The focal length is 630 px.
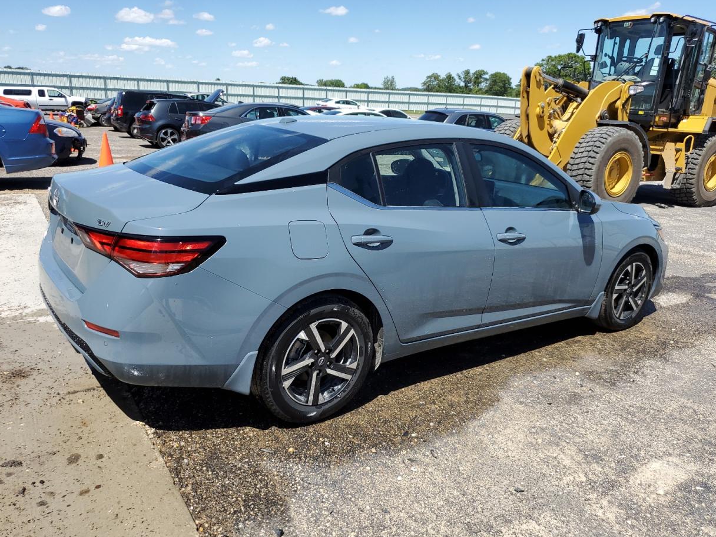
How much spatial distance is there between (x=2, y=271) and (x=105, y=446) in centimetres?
338

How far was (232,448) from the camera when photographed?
123 inches

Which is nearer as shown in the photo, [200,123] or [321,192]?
[321,192]

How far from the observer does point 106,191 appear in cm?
318

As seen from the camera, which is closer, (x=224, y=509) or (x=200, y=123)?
(x=224, y=509)

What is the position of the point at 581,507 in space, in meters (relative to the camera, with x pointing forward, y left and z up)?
(2.87, -1.02, -1.09)

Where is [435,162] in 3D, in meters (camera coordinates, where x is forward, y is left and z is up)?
(3.83, -0.47, 0.64)

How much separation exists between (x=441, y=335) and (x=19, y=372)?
2558 millimetres

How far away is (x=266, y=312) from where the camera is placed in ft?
9.77

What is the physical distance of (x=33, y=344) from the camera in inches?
164

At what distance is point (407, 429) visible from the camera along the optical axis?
11.3 feet

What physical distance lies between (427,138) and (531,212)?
912 millimetres

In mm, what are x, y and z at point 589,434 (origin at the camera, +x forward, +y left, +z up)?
(3501, -1285, -922)

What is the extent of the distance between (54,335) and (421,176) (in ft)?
9.01

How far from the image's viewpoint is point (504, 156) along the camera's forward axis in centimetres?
418

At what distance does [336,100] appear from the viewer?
33671 millimetres

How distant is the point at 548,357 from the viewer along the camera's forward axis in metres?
4.57

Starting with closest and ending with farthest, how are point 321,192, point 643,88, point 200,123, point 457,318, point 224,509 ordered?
point 224,509, point 321,192, point 457,318, point 643,88, point 200,123

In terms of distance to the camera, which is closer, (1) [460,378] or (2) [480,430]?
(2) [480,430]

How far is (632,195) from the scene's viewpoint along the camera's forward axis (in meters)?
10.6

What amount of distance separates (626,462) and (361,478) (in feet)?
4.59

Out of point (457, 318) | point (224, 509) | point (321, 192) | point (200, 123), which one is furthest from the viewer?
point (200, 123)

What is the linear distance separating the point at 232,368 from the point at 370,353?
851 millimetres
